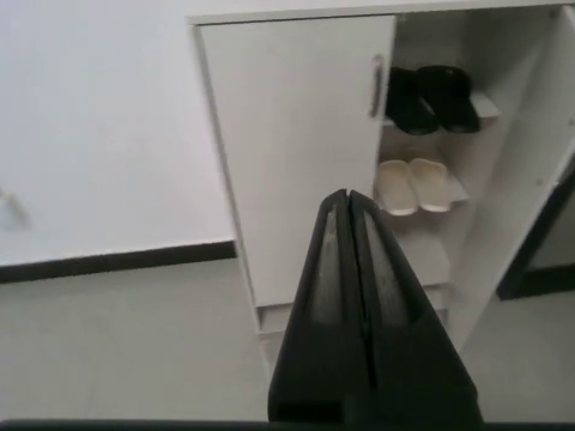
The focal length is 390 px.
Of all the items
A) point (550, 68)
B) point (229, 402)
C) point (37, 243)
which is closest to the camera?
point (550, 68)

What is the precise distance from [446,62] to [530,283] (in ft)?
2.233

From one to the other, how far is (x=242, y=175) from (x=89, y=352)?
0.777 metres

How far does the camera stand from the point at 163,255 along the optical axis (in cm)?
127.7

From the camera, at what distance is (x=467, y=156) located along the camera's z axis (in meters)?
0.922

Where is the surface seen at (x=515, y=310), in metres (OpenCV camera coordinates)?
(0.694, 0.290, 1.145)

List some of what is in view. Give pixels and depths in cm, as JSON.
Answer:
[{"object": "cabinet", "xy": [294, 133], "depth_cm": 66.7}, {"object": "slippers", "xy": [421, 184], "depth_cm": 95.1}]

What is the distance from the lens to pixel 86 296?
4.103 feet

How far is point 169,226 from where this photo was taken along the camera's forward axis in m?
1.208

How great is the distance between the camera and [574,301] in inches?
45.51

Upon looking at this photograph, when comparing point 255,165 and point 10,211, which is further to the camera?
point 10,211

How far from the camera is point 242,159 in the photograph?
0.688 metres

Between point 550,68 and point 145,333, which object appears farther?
point 145,333

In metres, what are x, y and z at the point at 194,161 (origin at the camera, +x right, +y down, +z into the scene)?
(-0.242, -0.143, 1.057)

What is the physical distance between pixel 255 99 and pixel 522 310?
1041mm

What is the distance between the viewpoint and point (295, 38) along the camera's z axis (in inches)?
21.94

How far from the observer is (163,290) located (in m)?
1.254

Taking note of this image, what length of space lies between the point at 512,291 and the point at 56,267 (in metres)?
1.383
